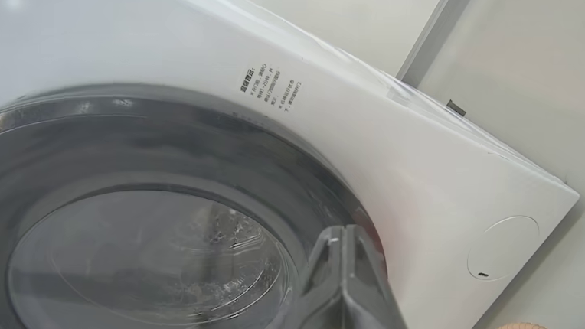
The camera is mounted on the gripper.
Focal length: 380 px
Tell me if pixel x=88, y=120 is nearer to the camera than 20 inches. Return a boolean.
true
Compared with pixel x=283, y=200, is pixel x=82, y=13 closer to the camera? Return a boolean.
true
How far is pixel x=125, y=169 to pixel x=82, y=13 in inches? A rough figure will do.
approx. 5 inches
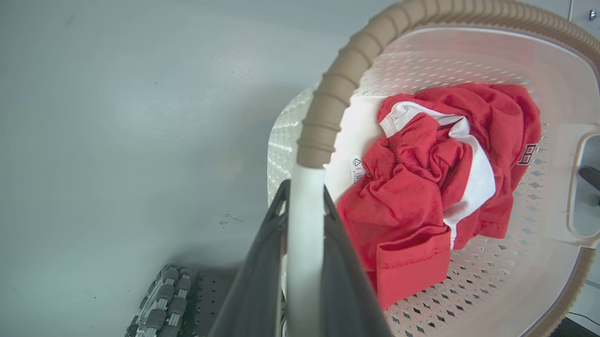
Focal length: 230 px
Tell me if pixel x=489, y=298 is nearer to the camera than 6 inches. Return a boolean.
false
Compared with pixel x=231, y=83, is pixel x=489, y=192 closer to the camera? Return a boolean.
true
How far is pixel x=341, y=182 to pixel x=489, y=192 in inches? A rough figure will do.
approx. 5 inches
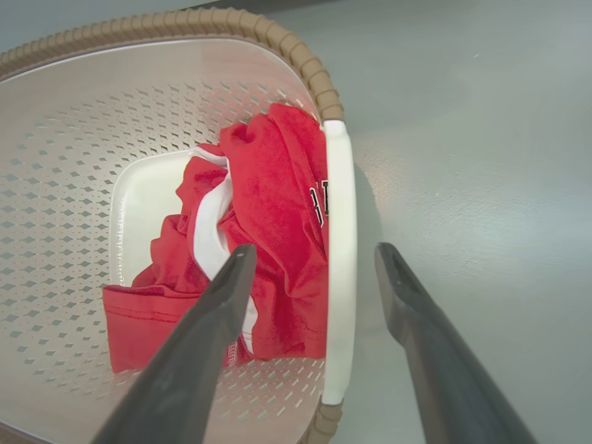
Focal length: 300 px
Tell me if pixel x=63, y=78 is nearer to the camera than 7 inches. Return a boolean.
false
How far is pixel x=444, y=244 to pixel x=522, y=332 in inches? A rough figure will do.
approx. 4 inches
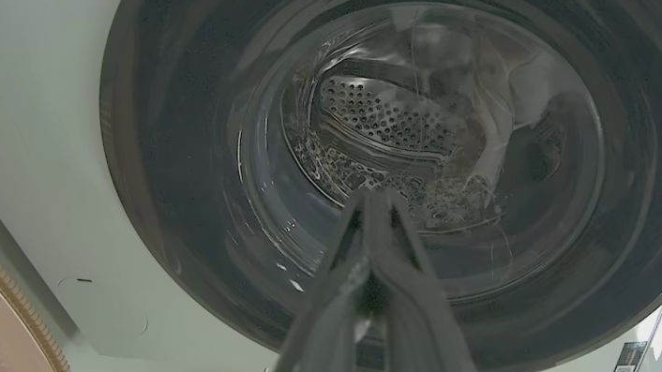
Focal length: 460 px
Tell me if pixel x=321, y=214 is nearer to the camera than 26 inches. Return a boolean.
true
How far is pixel x=321, y=214 to pixel x=488, y=198 in inches? A rough figure will do.
approx. 7 inches
